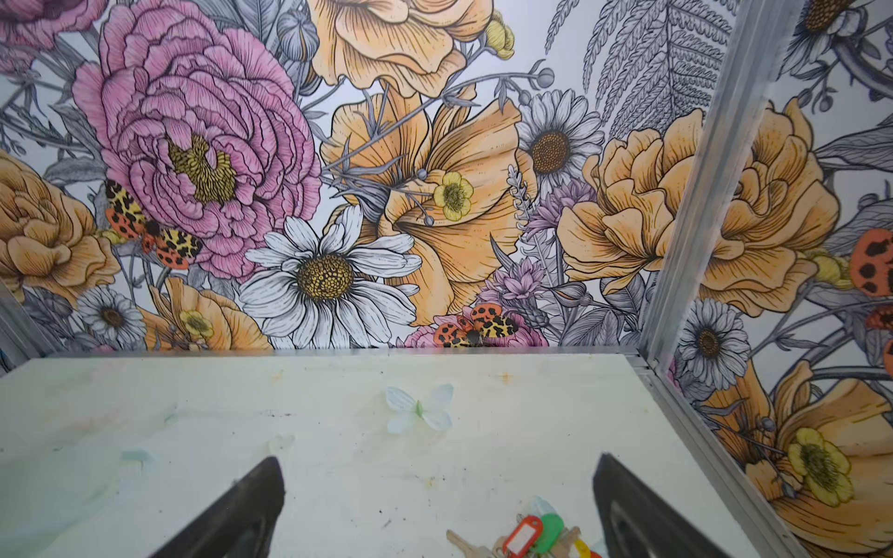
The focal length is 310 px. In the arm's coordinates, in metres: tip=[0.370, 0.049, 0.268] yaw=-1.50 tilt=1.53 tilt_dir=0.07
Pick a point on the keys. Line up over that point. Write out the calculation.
Keys: pixel (531, 536)
Where the gripper would land: below the image
Offset right in the image: about 0.076 m
Offset up in the image: about 0.102 m
Image right, in the arm's axes = (cos(yaw), sin(yaw)) = (cos(-1.50), sin(-1.50)) = (0.071, -0.997)
Image up, in the arm's axes = (-sin(yaw), cos(yaw)) = (0.997, 0.071)
Move = offset right * image right + offset up * image up = 0.076 * (0.071, -0.997) + 0.102 * (0.997, 0.071) = (0.107, -0.069) m
New position = tip + move = (0.370, 0.049) + (0.107, -0.069) = (0.477, -0.020) m
Length of the move = sqrt(0.107^2 + (-0.069)^2) = 0.127 m
Lined up before the move (within 0.02 m)? 0.127 >= 0.02, so no
